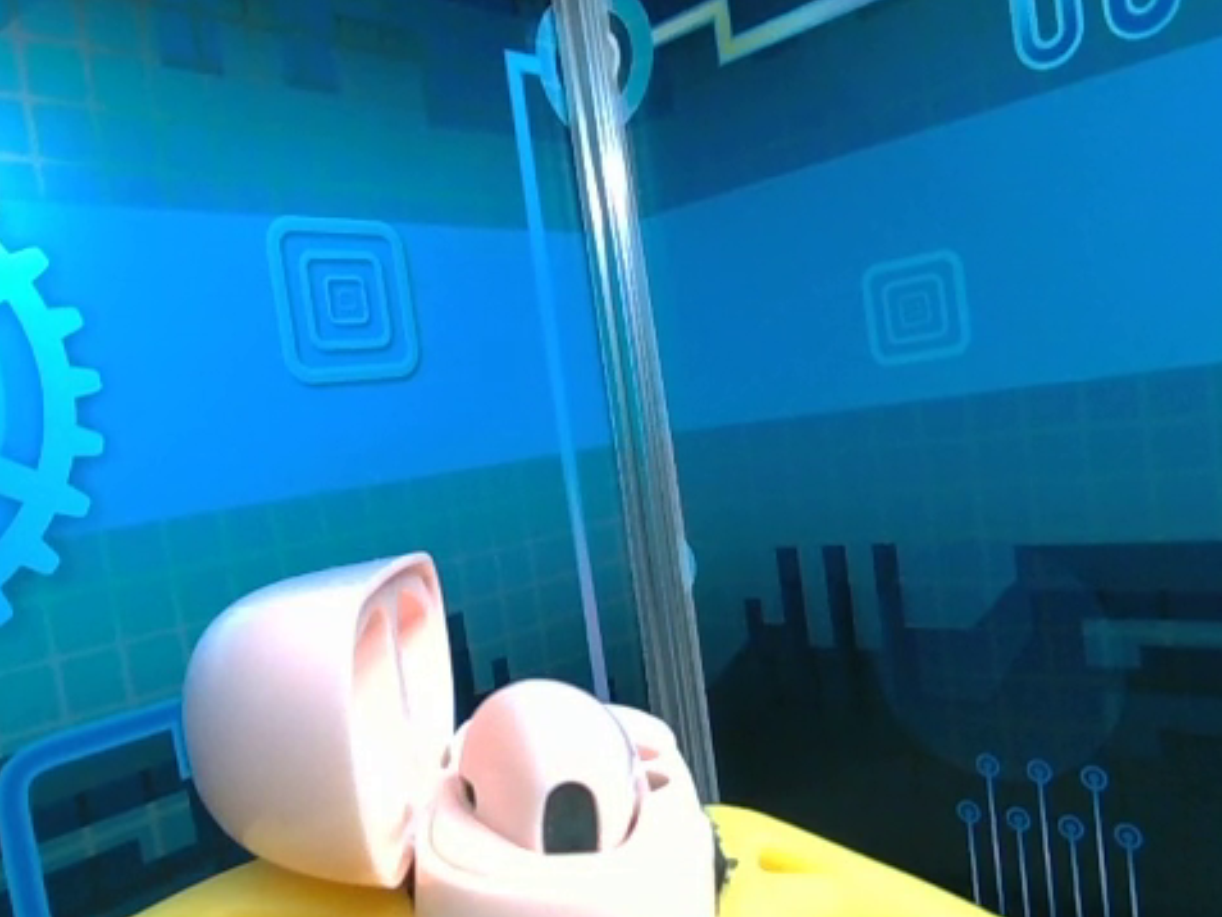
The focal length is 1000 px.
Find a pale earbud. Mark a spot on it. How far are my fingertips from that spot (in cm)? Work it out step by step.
Where the fingertips would meet: pixel (569, 869), depth: about 9.3 cm
Pale earbud: pixel (546, 759), depth: about 6.8 cm
Ahead = object depth - fingertip depth = 6.8 - 9.3 = -2.5 cm
Right of the fingertips: about -0.2 cm
Down from the fingertips: about -1.7 cm
Total distance = sqrt(ahead^2 + right^2 + down^2) = sqrt((-2.5)^2 + (-0.2)^2 + (-1.7)^2) = 3.0 cm
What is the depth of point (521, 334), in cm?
83.0
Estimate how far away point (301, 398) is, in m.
0.68
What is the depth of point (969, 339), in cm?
70.5
